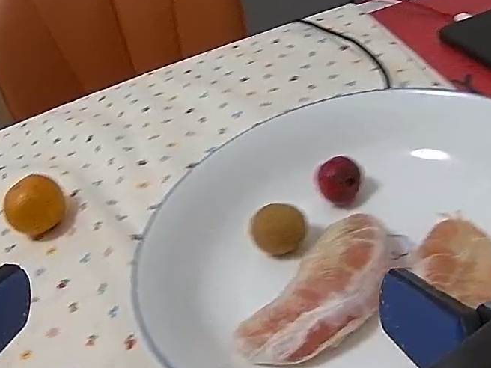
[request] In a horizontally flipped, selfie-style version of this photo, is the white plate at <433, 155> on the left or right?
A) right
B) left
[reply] B)
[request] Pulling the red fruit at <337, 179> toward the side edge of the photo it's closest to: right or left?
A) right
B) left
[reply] A)
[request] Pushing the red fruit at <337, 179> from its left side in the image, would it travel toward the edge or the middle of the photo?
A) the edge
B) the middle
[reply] A)
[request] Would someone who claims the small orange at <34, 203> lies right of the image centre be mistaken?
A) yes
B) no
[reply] A)
